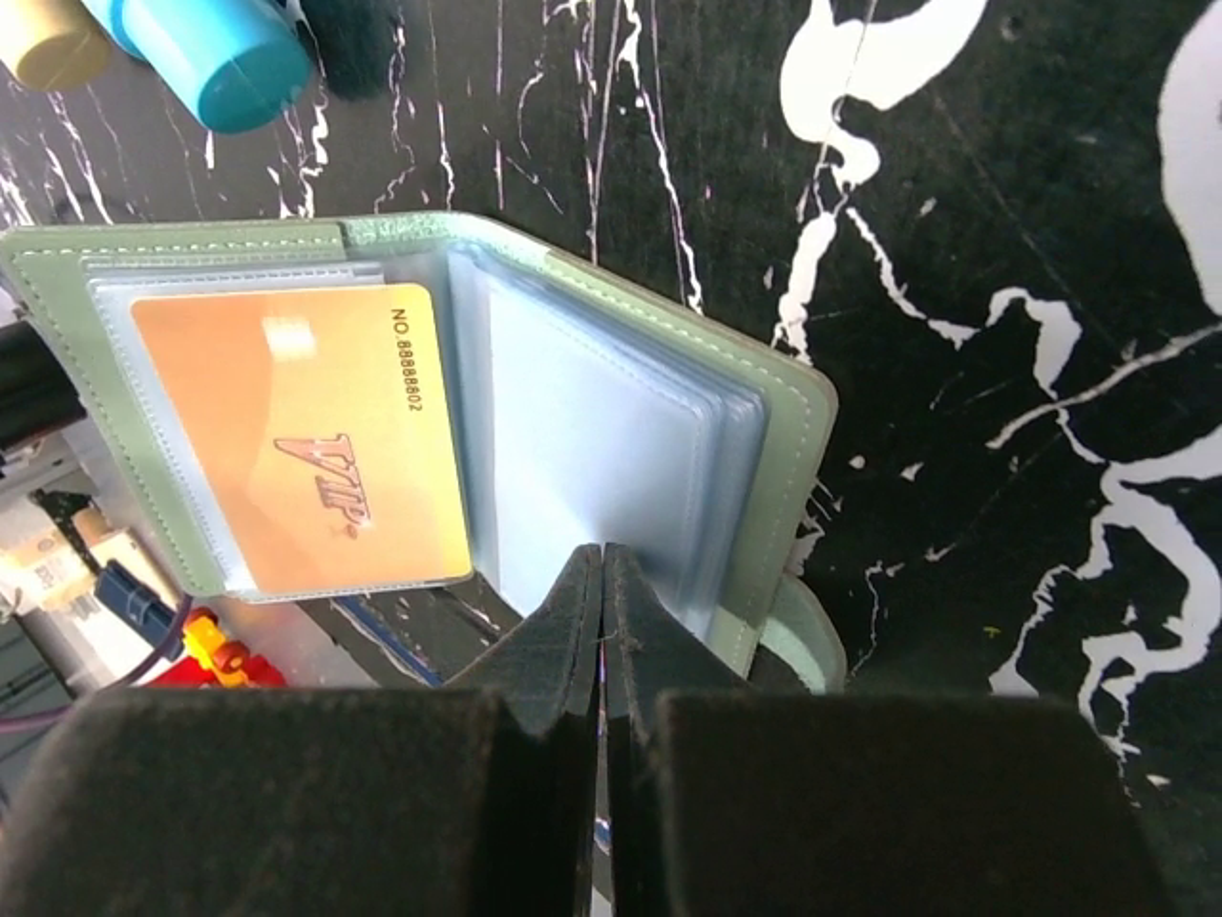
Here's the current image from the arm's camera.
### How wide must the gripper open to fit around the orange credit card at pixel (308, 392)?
Roughly 54 millimetres.

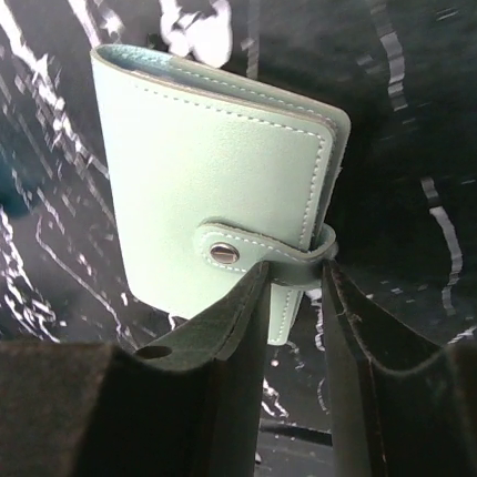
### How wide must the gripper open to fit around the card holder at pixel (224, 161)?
Roughly 76 millimetres.

